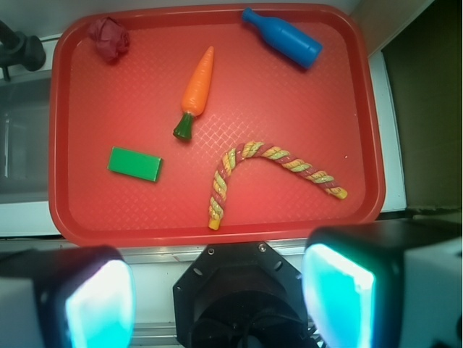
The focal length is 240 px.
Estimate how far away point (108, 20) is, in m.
0.286
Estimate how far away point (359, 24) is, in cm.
29.1
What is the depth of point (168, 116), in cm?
30.2
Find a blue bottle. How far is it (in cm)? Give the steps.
Location: (283, 38)
Edge pixels: (272, 47), (287, 22)
Span in the image = √((287 − 272)² + (47 − 22)²) = 29 px
Real span ≈ 3.4 cm
Depth = focal length × real span / span in the image = 240 × 3.4 / 29 = 28.1 cm
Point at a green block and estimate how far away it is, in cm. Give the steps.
Location: (134, 164)
Edge pixels: (110, 158), (160, 170)
Span in the image = √((160 − 110)² + (170 − 158)²) = 51 px
Real span ≈ 6.4 cm
Depth = focal length × real span / span in the image = 240 × 6.4 / 51 = 30.1 cm
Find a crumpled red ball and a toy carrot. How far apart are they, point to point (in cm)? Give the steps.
Crumpled red ball: at (108, 38), depth ≈ 28.7 cm
Toy carrot: at (196, 90), depth ≈ 29.1 cm
Difference in the image plane ≈ 12.9 cm
Depth difference = 29.1 − 28.7 = 0.4 cm
Total distance = √(difference in the image plane² + depth difference²) = √(12.9² + 0.4²) = 12.9 cm
